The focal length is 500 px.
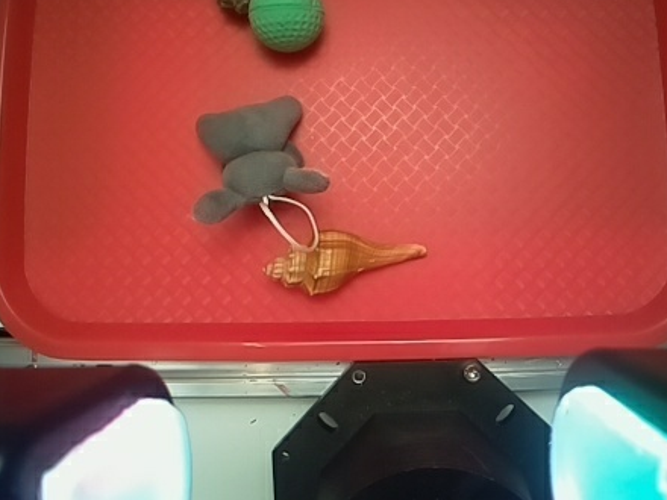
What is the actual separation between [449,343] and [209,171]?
0.162 meters

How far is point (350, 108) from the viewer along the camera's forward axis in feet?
0.922

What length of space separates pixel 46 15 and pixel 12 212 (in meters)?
0.123

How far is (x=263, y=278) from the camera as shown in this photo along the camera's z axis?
0.281m

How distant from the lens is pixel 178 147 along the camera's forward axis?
287 mm

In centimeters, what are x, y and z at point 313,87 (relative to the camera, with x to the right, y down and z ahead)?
(-1.2, -9.3, 28.3)

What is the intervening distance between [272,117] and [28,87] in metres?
0.157

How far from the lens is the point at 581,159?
0.892 feet

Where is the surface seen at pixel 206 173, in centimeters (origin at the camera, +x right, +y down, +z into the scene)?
(-7.2, -4.3, 28.5)

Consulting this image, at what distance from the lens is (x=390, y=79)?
0.280 metres

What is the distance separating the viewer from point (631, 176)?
0.886ft

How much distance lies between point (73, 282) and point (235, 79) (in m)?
0.150

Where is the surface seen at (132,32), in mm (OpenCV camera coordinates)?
(-121, -130, 290)

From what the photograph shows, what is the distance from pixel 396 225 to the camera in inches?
10.92

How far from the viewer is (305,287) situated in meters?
0.268

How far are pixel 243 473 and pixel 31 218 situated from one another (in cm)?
19.2

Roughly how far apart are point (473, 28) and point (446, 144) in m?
0.072

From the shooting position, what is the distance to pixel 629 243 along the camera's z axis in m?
0.270
